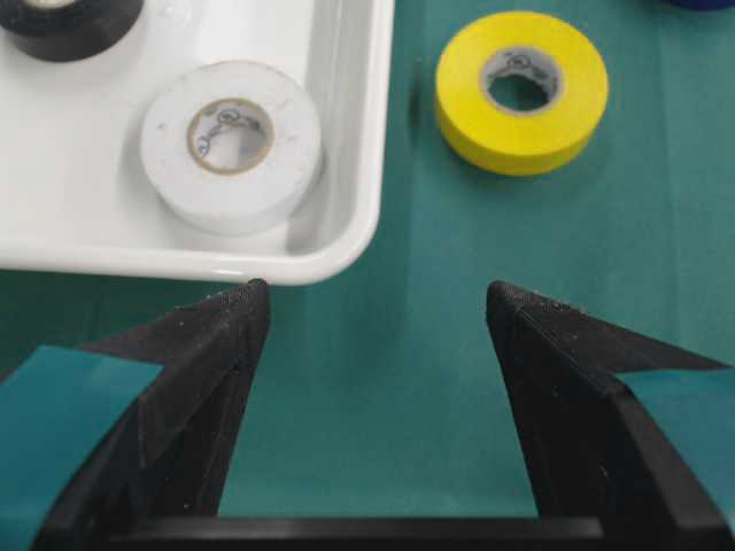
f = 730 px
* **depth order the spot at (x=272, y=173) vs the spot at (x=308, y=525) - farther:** The spot at (x=272, y=173).
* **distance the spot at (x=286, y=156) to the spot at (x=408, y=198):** 5 cm.
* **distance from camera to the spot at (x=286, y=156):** 28 cm.
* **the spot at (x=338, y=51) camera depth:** 31 cm.
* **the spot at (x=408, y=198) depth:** 29 cm.
